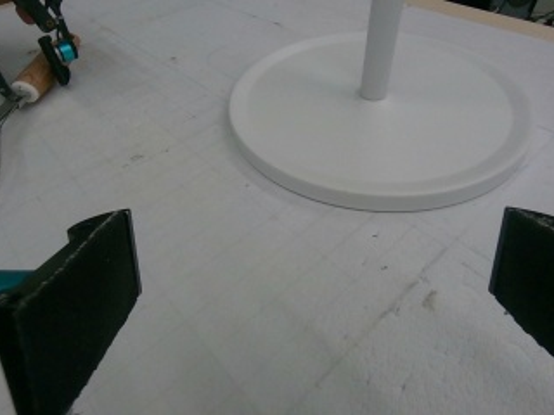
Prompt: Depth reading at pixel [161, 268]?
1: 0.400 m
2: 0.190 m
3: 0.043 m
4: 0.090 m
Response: 2: 0.190 m

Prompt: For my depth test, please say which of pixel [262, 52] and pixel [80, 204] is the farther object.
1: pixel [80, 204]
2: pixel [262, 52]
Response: 2: pixel [262, 52]

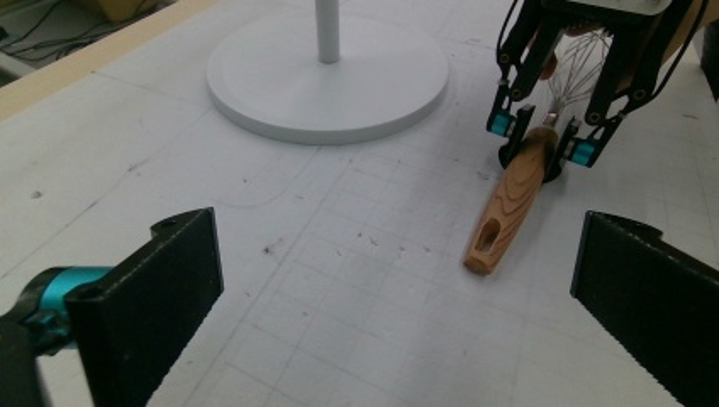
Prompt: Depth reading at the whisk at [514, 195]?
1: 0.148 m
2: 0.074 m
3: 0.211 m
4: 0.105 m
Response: 3: 0.211 m

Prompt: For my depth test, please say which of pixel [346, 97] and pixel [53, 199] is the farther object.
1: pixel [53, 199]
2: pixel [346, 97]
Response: 2: pixel [346, 97]

